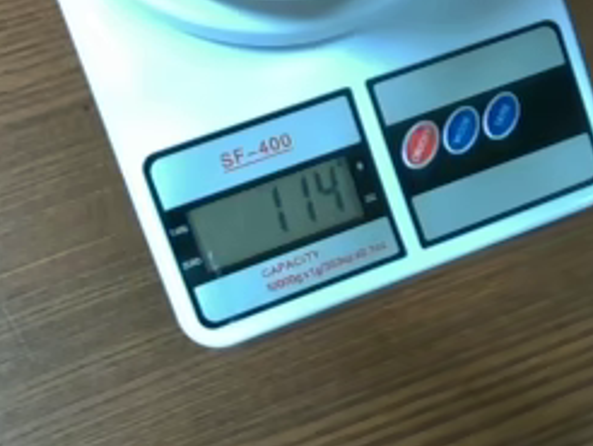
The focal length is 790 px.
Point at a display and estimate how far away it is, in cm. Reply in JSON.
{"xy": [292, 208], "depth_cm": 24.0}
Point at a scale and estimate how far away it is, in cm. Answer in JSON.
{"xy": [355, 131], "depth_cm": 24.3}
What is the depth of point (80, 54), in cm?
25.3
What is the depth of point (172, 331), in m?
0.252
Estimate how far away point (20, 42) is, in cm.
25.2
